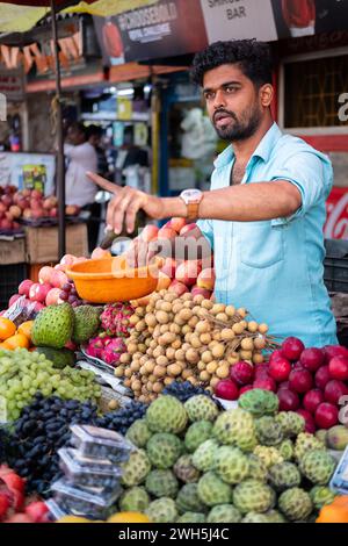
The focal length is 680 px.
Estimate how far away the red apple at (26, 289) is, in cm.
373.2
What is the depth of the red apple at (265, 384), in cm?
219.3
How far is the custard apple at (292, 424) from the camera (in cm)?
190.3
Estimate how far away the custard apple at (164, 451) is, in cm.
180.6
